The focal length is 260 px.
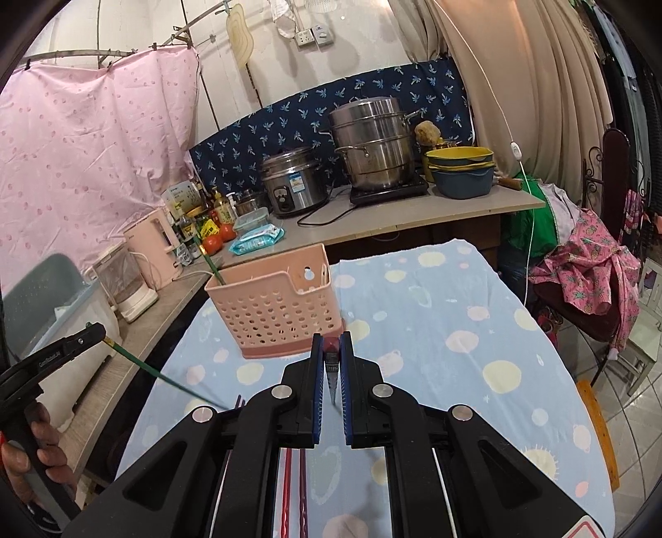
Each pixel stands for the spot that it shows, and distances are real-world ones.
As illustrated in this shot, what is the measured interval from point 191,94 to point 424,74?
1.211 m

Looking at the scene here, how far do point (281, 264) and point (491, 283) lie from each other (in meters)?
0.371

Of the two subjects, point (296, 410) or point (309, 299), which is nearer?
point (296, 410)

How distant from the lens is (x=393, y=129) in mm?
729

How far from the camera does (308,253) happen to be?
0.391 meters

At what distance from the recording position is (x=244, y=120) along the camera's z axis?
1049 mm

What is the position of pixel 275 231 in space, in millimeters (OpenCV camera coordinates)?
(-193, -160, 847)

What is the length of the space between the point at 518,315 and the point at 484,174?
517 mm

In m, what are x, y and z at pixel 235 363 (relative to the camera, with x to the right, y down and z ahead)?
(-0.170, 0.148, 0.407)

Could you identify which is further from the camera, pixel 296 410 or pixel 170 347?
pixel 170 347

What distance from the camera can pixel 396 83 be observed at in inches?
35.03

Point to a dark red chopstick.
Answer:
[332,371]

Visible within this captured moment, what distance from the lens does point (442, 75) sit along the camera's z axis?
800 mm

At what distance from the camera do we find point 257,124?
1.060 meters

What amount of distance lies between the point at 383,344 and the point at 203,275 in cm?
58.9

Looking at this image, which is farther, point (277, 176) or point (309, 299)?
point (277, 176)

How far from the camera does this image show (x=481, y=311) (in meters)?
0.357

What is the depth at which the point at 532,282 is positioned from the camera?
0.721 metres
